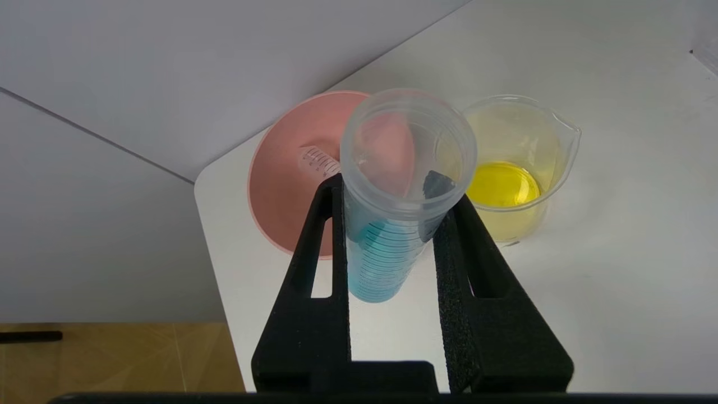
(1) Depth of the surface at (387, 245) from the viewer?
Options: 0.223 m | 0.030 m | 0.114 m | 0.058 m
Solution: 0.114 m
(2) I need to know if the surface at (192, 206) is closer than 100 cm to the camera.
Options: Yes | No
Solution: Yes
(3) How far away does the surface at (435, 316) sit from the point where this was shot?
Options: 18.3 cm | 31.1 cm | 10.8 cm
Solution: 31.1 cm
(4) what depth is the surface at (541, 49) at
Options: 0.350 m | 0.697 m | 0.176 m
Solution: 0.350 m
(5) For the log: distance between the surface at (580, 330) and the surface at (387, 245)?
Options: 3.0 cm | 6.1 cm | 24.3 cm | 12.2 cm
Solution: 24.3 cm
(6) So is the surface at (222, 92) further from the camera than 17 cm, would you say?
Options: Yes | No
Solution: Yes
